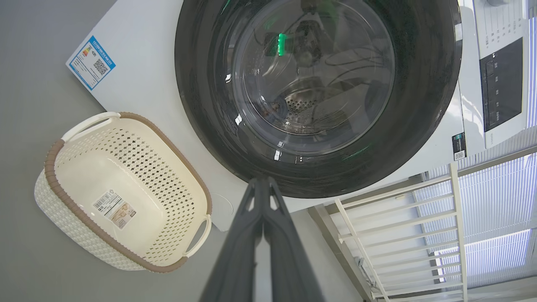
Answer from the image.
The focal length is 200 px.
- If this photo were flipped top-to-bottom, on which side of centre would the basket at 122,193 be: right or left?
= left
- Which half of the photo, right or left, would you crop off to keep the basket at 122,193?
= right
